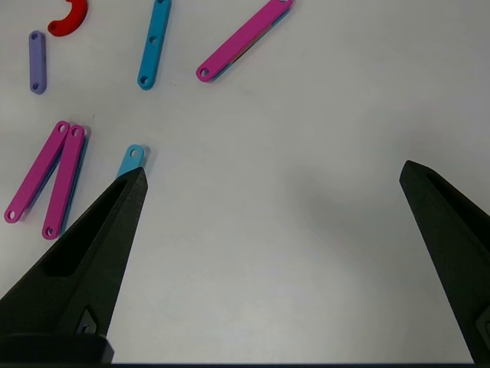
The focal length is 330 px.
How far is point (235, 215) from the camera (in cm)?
32.1
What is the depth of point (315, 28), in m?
0.342
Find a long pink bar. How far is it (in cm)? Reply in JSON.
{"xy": [258, 24], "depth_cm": 34.3}
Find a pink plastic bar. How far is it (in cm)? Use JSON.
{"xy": [52, 148], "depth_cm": 37.2}
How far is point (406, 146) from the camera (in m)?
0.299
